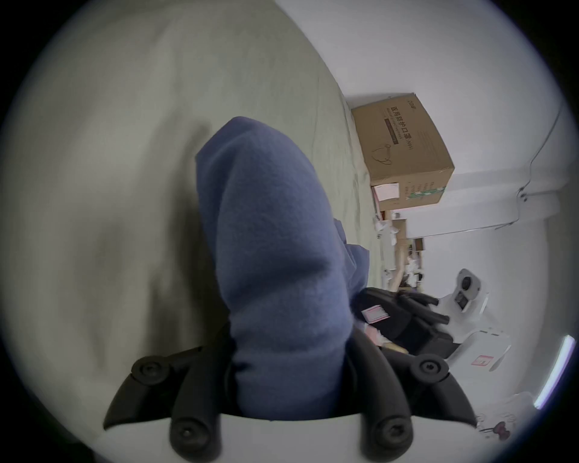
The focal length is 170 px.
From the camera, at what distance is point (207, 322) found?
7.6 cm

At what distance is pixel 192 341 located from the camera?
6.6 centimetres

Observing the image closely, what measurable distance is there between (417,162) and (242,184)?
0.96 metres

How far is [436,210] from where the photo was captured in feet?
7.22

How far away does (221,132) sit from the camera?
0.07 m

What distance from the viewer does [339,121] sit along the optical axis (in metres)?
0.42

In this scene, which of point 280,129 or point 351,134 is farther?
point 351,134

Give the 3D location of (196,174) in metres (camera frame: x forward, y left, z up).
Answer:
(0.072, 0.045, 0.028)

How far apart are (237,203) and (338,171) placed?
0.28m

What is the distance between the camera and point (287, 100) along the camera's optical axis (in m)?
0.17

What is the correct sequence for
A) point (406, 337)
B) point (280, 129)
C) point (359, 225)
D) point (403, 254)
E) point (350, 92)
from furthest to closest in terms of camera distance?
point (403, 254) > point (350, 92) > point (359, 225) > point (280, 129) > point (406, 337)

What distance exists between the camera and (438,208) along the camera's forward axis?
217.7cm

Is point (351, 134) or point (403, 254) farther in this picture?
point (403, 254)

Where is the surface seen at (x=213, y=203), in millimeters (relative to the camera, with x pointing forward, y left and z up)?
(70, 34, 13)

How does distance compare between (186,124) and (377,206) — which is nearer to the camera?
(186,124)

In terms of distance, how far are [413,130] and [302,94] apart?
89.4 cm

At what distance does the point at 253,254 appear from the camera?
0.06 m

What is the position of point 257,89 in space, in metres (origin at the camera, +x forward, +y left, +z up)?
(0.127, 0.031, 0.139)

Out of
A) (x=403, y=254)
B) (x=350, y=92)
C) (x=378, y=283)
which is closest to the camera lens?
(x=378, y=283)

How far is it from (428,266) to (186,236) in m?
3.61

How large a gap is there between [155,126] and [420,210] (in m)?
3.24

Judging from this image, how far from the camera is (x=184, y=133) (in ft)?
0.24

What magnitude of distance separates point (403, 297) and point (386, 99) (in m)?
1.27
